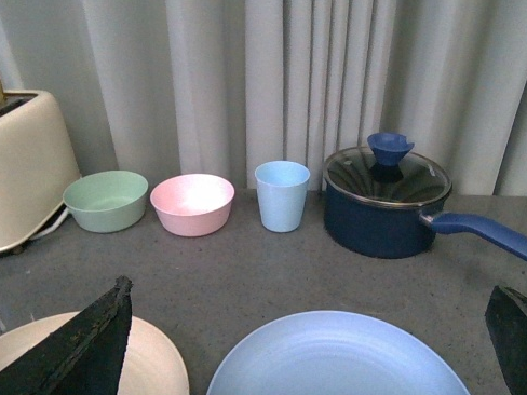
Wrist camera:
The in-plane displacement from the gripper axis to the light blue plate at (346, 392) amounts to 2.3 inches to the right and 10.7 inches down.
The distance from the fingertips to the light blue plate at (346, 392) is 12.9 inches.
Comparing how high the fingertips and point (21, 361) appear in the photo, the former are higher.
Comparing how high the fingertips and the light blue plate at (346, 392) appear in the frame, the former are higher.
